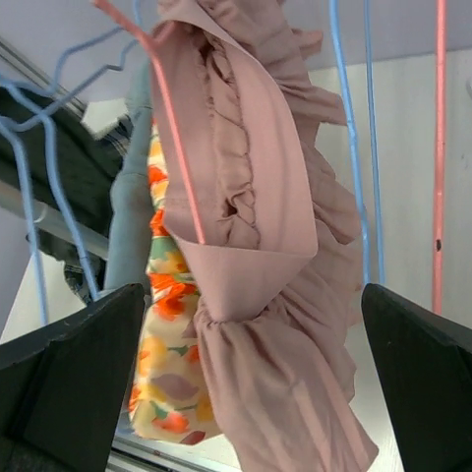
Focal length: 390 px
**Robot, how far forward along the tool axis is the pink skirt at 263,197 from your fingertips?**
11.4 cm.

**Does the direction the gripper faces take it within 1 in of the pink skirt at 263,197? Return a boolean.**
False

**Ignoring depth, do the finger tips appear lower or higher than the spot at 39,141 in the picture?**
Lower.

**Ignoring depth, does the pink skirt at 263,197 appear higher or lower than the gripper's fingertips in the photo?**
Higher.

